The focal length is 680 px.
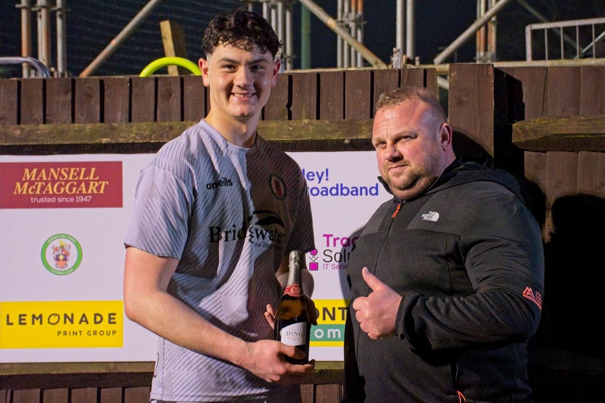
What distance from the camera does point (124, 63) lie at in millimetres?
10445

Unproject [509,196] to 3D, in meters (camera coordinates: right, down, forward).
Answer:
(0.92, -0.02, 3.04)

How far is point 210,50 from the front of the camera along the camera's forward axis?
325cm

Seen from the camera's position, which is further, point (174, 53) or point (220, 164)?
point (174, 53)

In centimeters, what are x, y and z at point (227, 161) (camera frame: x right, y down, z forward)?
(-36, -19, 325)

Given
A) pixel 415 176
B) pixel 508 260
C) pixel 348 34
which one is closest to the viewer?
pixel 508 260

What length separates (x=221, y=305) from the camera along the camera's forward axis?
3.10 metres

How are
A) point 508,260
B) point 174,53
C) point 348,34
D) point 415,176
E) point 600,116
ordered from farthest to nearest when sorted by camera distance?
point 348,34 → point 174,53 → point 600,116 → point 415,176 → point 508,260

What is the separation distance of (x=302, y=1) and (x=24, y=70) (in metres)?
3.43

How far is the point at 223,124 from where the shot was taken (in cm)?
330

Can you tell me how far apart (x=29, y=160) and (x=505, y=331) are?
336 centimetres

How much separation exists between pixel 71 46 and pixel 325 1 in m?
4.33

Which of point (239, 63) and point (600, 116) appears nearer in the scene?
point (239, 63)

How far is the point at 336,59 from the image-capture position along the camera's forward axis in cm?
1259

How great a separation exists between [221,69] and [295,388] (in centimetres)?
160

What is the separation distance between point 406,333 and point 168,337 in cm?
100

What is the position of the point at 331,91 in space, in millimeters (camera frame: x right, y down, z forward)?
(199, -738, 4594)

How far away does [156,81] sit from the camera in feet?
15.3

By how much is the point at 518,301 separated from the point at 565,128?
6.62 feet

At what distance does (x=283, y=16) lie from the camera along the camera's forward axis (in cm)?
916

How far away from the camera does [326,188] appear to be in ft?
14.7

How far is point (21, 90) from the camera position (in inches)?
186

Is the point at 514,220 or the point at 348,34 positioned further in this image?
the point at 348,34
